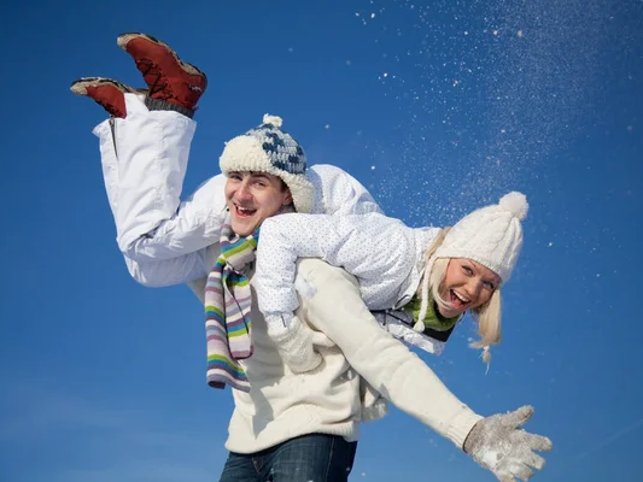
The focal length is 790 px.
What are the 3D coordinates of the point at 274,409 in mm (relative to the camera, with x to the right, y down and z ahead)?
(-201, 718, 3354)

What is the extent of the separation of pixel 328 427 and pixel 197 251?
1072 millimetres

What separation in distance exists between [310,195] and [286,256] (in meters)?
0.53

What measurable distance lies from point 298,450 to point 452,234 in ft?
3.74

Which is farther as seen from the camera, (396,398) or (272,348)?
(272,348)

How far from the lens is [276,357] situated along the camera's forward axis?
11.2ft

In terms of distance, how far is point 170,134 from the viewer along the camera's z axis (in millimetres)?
3674

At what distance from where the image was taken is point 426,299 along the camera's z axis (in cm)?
339

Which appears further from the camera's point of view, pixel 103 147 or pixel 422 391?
pixel 103 147

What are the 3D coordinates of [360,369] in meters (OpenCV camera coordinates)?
(0.15, 0.49, 3.02)

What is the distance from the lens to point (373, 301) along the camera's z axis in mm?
3361

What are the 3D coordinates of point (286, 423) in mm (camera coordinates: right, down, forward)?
(-146, 762, 3278)

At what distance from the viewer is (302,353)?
10.4ft

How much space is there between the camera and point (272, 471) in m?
3.26

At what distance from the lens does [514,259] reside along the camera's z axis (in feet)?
11.4

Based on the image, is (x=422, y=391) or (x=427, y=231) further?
(x=427, y=231)

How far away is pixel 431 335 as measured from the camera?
359 centimetres

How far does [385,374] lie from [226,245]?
0.93 metres

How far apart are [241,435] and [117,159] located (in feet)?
4.59

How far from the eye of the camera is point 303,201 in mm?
3538

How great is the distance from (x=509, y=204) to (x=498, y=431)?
1.32 metres
